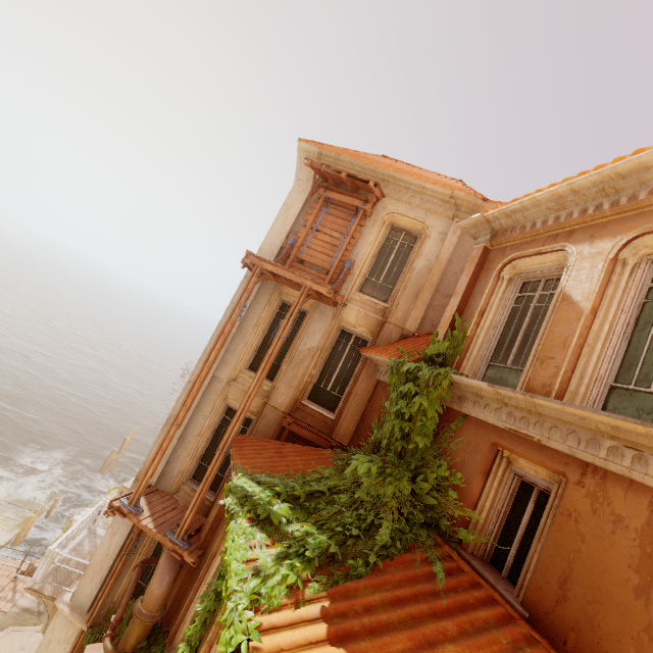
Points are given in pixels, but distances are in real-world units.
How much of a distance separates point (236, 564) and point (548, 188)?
8.11m

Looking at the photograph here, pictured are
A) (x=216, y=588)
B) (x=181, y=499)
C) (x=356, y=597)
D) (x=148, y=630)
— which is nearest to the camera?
(x=356, y=597)

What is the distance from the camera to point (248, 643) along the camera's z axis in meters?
3.45

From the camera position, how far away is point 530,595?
4043 mm

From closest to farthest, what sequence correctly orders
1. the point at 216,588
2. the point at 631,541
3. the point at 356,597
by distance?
the point at 631,541, the point at 356,597, the point at 216,588

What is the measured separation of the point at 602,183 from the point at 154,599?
12.3 m

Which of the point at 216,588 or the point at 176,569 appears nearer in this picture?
the point at 216,588

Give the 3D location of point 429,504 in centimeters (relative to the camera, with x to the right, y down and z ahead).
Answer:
(184, 320, 586)

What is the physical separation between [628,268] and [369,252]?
6780 mm

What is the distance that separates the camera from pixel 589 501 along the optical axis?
397cm

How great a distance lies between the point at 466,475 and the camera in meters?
5.60

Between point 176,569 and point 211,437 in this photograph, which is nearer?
point 176,569

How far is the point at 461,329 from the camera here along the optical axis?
732 centimetres

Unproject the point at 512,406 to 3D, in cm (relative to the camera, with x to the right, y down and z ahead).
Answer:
(299, 128, 523)

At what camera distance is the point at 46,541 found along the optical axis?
82.4 feet

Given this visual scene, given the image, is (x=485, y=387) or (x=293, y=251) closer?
(x=485, y=387)

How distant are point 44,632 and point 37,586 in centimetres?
140

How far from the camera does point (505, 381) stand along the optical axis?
6223 millimetres

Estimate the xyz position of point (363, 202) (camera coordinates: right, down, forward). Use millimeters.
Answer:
(1198, -3987, 10500)

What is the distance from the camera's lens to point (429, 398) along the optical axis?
6.43 m

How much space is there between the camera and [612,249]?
5102mm

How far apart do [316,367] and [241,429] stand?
314 centimetres

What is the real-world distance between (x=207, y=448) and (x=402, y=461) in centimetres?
669
